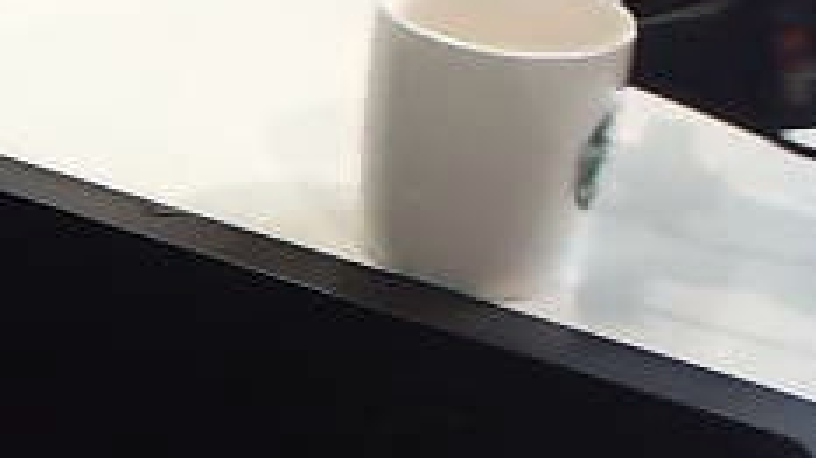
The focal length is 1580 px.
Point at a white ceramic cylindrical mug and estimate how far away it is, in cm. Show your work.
Position in the image: (502, 61)
Edges: (368, 93), (600, 159)
Apparent size = √((600 − 368)² + (159 − 93)²) = 241 px
Physical size ≈ 8.1 cm
Distance from the camera = focal length × physical size / apparent size = 1580 × 8.1 / 241 = 53.1 cm
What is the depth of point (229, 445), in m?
0.540
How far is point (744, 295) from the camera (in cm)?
54.9
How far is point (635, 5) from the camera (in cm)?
60.2
